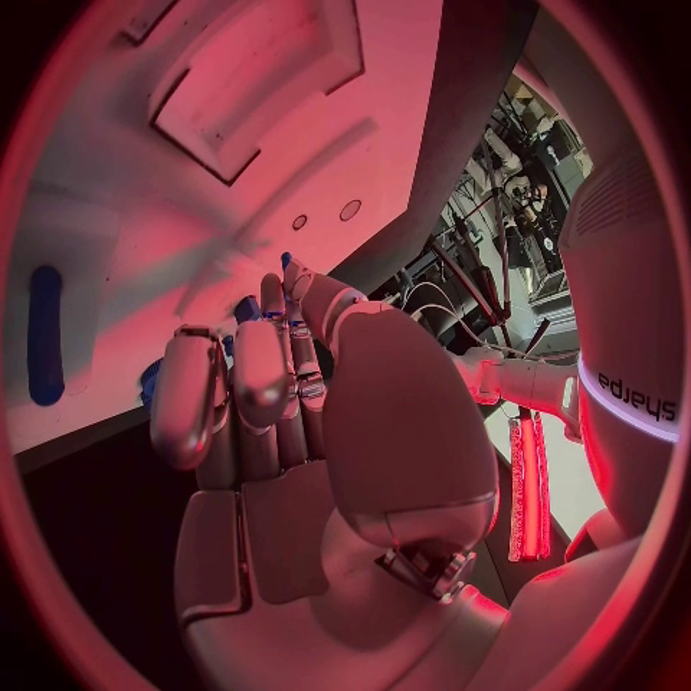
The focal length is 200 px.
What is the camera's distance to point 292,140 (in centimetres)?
7.7

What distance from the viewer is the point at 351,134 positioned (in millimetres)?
91

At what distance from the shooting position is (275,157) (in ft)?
0.263

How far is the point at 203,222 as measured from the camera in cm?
8.3

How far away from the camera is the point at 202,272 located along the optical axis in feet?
0.362

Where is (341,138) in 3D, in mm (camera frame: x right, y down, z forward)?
(1, -99, 91)

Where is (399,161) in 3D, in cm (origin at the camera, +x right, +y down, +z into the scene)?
(5.3, -13.2, 13.9)

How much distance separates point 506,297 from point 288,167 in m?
0.766

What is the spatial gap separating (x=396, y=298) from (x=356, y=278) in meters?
1.152

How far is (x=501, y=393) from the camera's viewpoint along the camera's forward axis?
0.376 metres

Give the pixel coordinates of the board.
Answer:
(130, 189)

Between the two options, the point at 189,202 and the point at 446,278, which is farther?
the point at 446,278

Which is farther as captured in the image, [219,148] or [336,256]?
[336,256]

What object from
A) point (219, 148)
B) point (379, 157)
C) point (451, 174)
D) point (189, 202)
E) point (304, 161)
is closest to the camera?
point (219, 148)

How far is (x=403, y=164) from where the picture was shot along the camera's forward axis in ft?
0.479

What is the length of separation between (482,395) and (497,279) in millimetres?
2860

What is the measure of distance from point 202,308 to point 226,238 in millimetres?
61

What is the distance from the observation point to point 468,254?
0.656 m

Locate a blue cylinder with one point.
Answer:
[46, 331]
